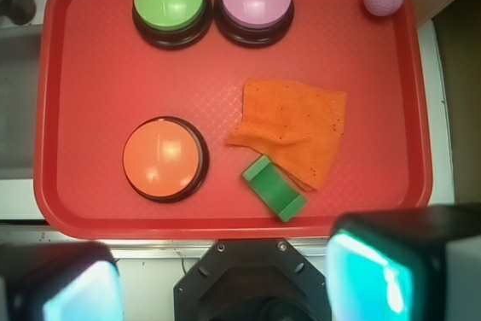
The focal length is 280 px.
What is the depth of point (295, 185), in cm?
28.5
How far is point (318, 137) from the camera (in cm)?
28.5
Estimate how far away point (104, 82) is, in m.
0.292
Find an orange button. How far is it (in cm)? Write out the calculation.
Pixel: (163, 159)
Endpoints: (123, 159), (208, 159)
Size in pixels = 208 - 123 = 85 px
Physical size ≈ 7.8 cm
Depth = focal length · physical size / size in pixels = 280 · 7.8 / 85 = 25.7 cm
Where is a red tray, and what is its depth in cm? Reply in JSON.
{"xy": [89, 76], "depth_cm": 29.2}
